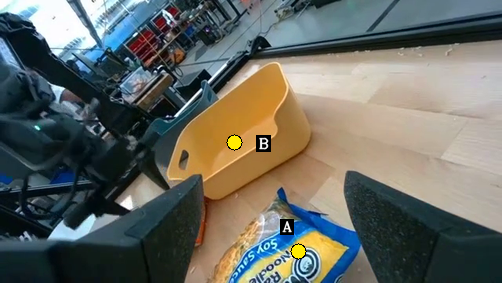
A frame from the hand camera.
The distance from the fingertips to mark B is thirty-six centimetres.
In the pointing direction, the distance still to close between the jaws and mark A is six centimetres.
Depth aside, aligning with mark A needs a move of three centimetres to the right and nine centimetres down.
